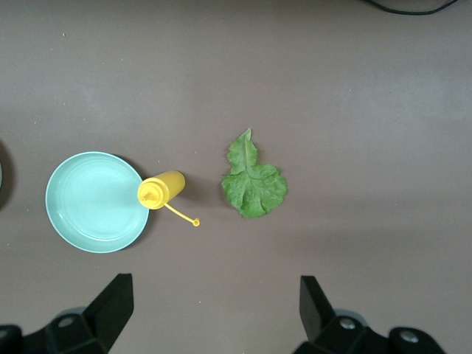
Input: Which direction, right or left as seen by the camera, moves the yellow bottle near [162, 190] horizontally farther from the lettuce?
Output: left
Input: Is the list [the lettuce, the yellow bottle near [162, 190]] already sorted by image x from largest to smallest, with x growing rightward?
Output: yes
